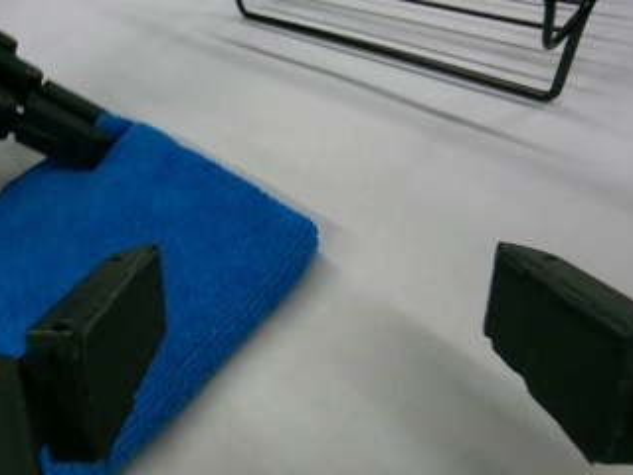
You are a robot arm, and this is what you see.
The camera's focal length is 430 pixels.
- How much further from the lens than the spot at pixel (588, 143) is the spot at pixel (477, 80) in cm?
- 3.1 centimetres behind.
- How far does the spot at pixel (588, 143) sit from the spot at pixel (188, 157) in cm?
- Somewhere around 16.2 centimetres.
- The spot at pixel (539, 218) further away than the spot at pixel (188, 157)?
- no
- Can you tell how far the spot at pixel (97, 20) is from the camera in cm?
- About 32.6 centimetres from the camera.
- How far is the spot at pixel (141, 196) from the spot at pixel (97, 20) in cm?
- Somewhere around 23.0 centimetres.
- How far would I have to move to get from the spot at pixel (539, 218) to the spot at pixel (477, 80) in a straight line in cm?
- About 8.0 centimetres apart.
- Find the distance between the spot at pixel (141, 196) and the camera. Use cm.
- 18.4 centimetres.
